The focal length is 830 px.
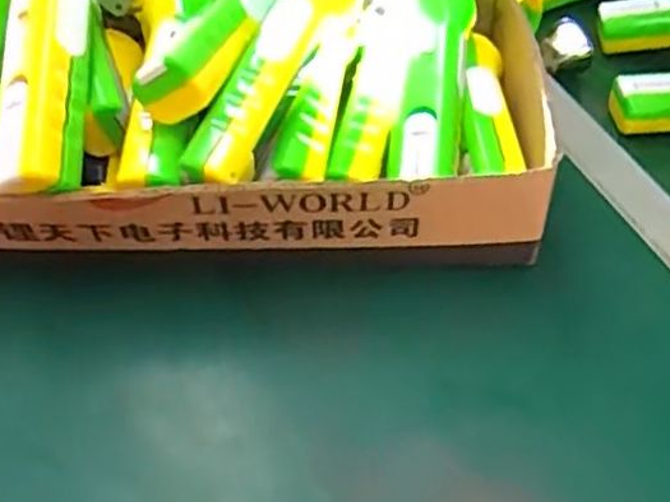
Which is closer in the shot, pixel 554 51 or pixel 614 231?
pixel 614 231

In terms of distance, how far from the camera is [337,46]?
0.531m

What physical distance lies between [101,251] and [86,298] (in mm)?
30

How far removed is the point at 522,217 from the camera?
18.25 inches

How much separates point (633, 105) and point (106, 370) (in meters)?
0.394

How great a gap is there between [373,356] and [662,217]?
215mm

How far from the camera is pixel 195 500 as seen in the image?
39.5 cm

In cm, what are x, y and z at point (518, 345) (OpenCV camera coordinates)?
(10.2, 5.3, 45.7)

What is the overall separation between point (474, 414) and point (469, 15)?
26.5cm

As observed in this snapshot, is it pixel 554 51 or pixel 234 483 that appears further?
pixel 554 51

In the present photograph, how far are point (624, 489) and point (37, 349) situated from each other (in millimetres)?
319

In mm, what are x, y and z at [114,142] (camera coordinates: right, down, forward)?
(-129, -64, 497)

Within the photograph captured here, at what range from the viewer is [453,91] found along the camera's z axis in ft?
1.676

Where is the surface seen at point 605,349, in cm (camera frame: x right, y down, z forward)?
(15.2, 5.6, 45.6)

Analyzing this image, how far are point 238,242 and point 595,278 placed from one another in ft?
0.686

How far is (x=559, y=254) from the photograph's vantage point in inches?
19.12

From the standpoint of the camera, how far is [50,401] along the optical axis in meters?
0.444

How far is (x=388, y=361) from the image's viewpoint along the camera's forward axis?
446 mm

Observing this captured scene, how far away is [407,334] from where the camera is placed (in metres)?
0.458

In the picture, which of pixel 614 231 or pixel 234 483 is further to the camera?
pixel 614 231

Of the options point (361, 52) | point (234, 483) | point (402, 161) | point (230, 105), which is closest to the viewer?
point (234, 483)

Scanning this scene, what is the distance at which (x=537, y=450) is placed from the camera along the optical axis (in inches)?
16.52

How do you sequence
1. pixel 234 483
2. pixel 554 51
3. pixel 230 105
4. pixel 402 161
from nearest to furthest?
pixel 234 483 < pixel 230 105 < pixel 402 161 < pixel 554 51
